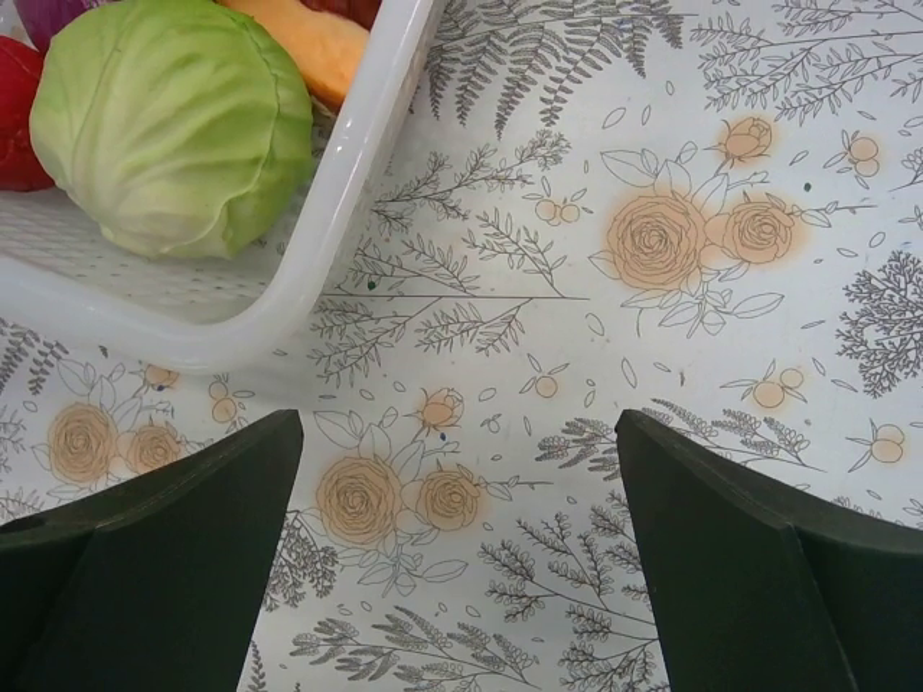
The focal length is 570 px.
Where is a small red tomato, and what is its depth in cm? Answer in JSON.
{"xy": [23, 173], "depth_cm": 24.5}
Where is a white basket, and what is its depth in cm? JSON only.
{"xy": [209, 316], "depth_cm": 17.1}
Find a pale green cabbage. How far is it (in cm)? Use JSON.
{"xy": [170, 121], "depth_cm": 18.2}
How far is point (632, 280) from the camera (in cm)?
23.9
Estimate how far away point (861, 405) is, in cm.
22.1
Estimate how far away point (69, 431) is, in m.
0.281
